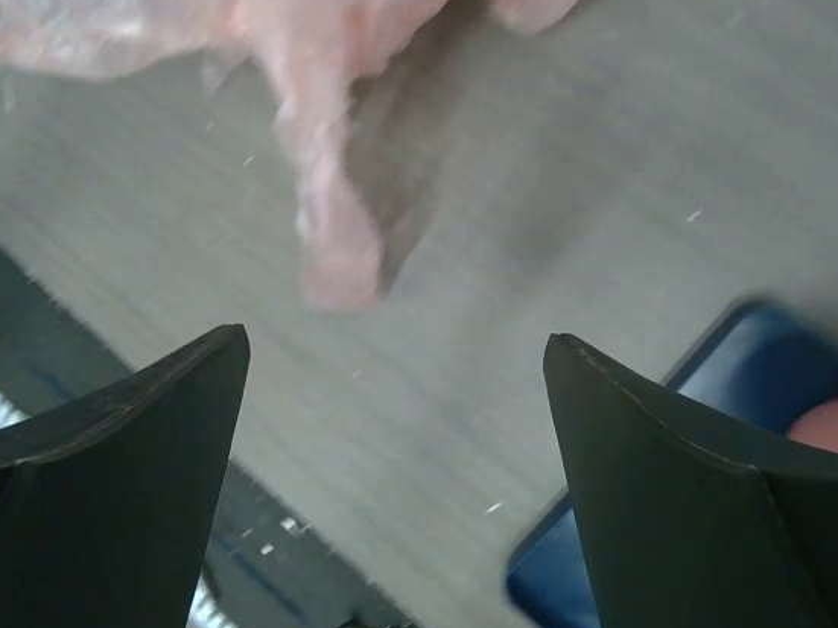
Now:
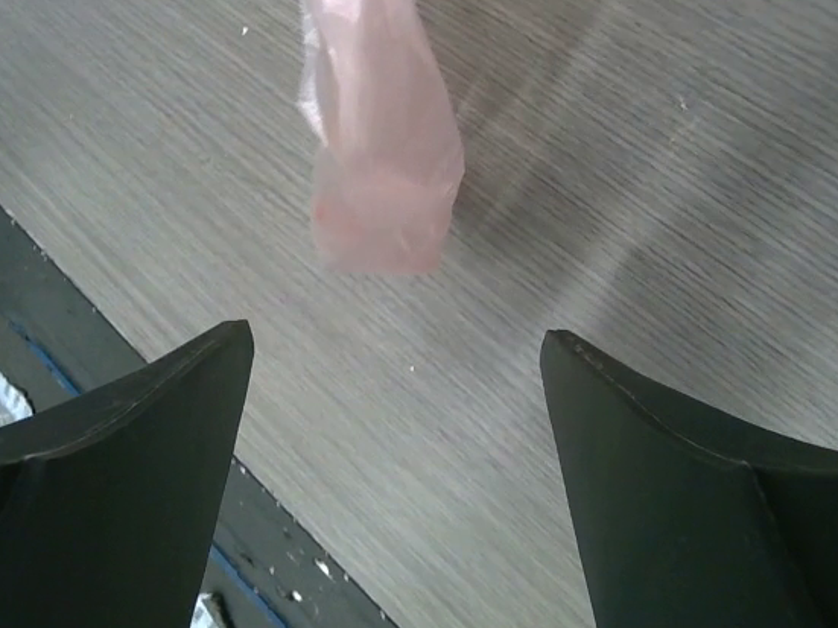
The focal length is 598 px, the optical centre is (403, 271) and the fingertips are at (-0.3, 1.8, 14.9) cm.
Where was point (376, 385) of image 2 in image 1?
[335, 388]
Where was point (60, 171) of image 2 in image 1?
[84, 242]
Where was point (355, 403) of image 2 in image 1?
[321, 402]
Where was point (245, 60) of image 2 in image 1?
[250, 178]
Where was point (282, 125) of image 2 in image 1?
[277, 221]
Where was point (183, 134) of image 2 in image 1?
[196, 222]
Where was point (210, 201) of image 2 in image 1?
[216, 266]
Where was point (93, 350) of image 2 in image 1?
[99, 379]
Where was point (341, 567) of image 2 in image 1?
[301, 522]
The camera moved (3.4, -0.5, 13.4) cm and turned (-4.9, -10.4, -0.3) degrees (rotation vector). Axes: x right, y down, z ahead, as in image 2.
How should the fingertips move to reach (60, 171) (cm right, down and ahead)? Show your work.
Same point in image 1: (84, 242)
Lens distortion: small
Without the rotation = (84, 242) rotated by (4.9, 10.4, 0.3) degrees = (211, 193)
Parallax in x = 211 - 60 = 151 px
Pixels from centre = 211 - 403 = -192 px
Depth = (focal length * move right - pixels from centre * move ahead) / parallax = (598 * 3.4 - (-192) * 13.4) / 151 = (2033.2 - (-2572.8)) / 151 = 4606 / 151 = 30.5 cm
Right of the camera: about -17.8 cm
Down from the camera: about -5.2 cm
Offset = (right, down, depth) - fingertips = (-17.8, -5.2, 30.5) - (-0.3, 1.8, 14.9) = (-17.5, -7.0, 15.6) cm
Is that point where the fingertips would close? no
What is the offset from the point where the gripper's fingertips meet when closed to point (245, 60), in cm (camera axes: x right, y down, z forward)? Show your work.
Same point in image 1: (250, 178)
Lens distortion: small
Without the rotation = (250, 178) rotated by (4.9, 10.4, 0.3) degrees = (361, 128)
Parallax in x = 361 - 245 = 116 px
Pixels from centre = 361 - 403 = -42 px
Depth = (focal length * move right - pixels from centre * move ahead) / parallax = (598 * 3.4 - (-42) * 13.4) / 116 = (2033.2 - (-562.8)) / 116 = 2596 / 116 = 22.4 cm
Right of the camera = (x - centre x) * depth / focal length = (245 - 403) * 22.4 / 598 = -5.9 cm
Down from the camera = (y - centre y) * depth / focal length = (60 - 271) * 22.4 / 598 = -7.9 cm
Offset = (right, down, depth) - fingertips = (-5.9, -7.9, 22.4) - (-0.3, 1.8, 14.9) = (-5.6, -9.7, 7.5) cm
Is that point where the fingertips would close? no
